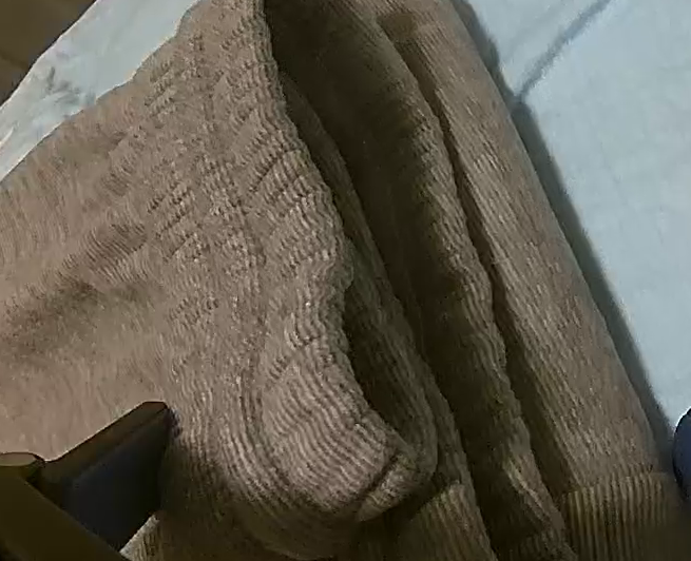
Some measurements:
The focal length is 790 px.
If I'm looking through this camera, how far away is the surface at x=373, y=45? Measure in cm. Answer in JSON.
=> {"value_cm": 16.2}
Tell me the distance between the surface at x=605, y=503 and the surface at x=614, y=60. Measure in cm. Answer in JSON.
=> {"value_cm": 12.1}
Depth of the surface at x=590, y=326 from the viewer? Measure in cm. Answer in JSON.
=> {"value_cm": 14.4}
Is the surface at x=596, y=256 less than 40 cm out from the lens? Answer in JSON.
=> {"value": true}
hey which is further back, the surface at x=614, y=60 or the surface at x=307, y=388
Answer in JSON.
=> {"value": "surface at x=614, y=60"}
